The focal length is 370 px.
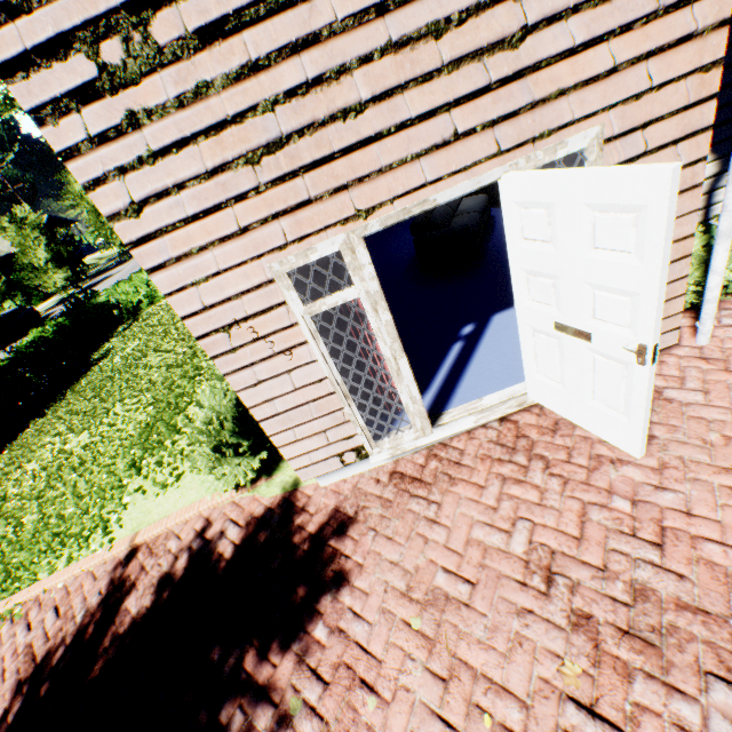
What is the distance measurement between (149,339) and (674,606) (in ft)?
46.3

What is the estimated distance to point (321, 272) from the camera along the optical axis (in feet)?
10.5

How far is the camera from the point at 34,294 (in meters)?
34.8

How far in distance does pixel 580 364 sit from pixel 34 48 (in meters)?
3.95

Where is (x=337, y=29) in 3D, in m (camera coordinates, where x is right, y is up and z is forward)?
(-0.16, 1.88, 2.05)

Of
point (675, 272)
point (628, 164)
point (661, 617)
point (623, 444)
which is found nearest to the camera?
point (661, 617)

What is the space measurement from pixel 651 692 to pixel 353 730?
1885mm

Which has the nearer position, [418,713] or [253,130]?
[253,130]

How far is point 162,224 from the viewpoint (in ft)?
8.04

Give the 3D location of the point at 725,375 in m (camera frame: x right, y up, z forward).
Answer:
(3.38, -0.09, 3.44)

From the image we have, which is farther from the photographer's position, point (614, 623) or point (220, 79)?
point (614, 623)

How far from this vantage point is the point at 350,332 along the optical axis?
3.60m

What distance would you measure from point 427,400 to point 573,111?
2.89m

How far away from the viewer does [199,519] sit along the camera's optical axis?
4.69 meters

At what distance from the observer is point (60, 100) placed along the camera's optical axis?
2.04 meters

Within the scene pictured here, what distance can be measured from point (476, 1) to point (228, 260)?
2.15m

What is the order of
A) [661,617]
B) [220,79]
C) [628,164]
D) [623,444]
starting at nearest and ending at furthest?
[220,79], [661,617], [628,164], [623,444]

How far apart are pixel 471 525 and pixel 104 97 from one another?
3985mm

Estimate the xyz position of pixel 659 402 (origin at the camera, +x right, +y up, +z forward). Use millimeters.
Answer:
(2793, -343, 3484)

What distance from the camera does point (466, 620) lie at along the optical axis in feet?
9.00

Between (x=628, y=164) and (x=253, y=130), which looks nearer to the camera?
(x=253, y=130)

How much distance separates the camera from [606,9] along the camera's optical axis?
7.13ft

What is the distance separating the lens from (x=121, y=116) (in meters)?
2.12
